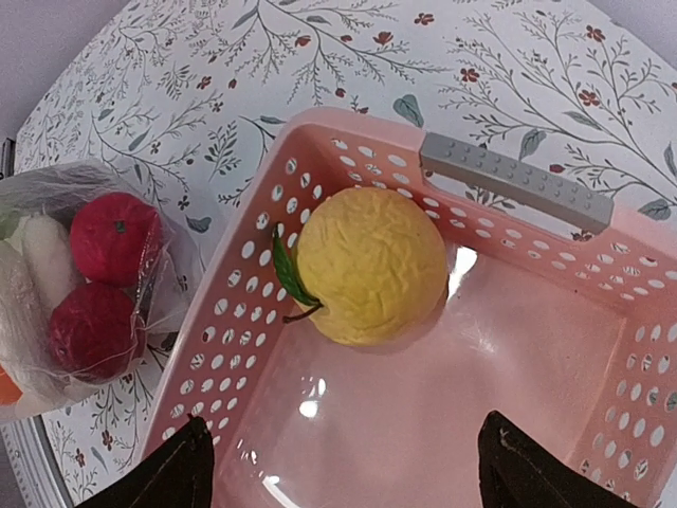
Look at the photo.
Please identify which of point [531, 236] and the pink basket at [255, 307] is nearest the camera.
point [531, 236]
